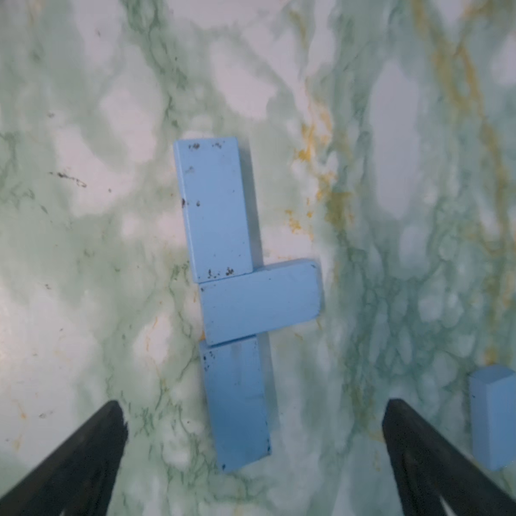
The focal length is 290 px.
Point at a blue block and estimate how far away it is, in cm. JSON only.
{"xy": [267, 299], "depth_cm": 14.2}
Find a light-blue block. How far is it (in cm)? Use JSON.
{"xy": [493, 382], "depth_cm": 19.7}
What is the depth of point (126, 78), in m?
0.13
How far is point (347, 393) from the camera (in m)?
0.18
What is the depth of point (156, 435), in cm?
14.6
